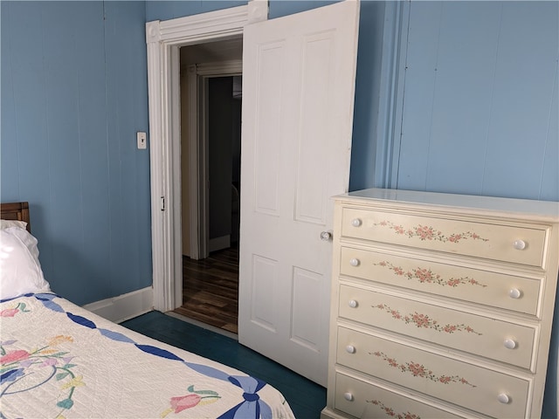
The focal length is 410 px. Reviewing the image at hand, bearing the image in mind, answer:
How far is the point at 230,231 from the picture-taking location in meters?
5.41

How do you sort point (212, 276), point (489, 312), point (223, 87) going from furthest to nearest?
point (223, 87), point (212, 276), point (489, 312)

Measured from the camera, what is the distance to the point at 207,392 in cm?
122

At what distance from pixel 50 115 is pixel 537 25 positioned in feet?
8.55

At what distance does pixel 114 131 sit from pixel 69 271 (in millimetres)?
993

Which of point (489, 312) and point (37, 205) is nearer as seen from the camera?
point (489, 312)

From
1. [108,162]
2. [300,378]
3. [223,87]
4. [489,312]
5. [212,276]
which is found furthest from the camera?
[223,87]

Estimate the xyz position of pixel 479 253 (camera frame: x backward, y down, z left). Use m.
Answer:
(-1.52, 0.16, -0.73)

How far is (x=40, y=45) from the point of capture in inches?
95.8

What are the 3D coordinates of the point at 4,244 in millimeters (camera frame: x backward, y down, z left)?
(-1995, 170, 1324)

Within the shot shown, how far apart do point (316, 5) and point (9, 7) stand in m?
1.69

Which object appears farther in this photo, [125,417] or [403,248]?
[403,248]

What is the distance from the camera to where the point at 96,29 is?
2.71 metres

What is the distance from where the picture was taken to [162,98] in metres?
3.05

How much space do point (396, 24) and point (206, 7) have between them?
133 cm

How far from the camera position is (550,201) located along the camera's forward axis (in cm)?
174

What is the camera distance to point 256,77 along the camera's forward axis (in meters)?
2.46

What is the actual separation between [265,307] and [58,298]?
1.17 metres

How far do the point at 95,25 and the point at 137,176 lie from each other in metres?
1.04

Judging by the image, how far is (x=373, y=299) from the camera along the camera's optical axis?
1.77m

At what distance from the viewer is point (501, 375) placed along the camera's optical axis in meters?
1.54

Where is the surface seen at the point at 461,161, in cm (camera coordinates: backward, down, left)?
(-196, -23, -86)

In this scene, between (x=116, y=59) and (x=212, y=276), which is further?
(x=212, y=276)
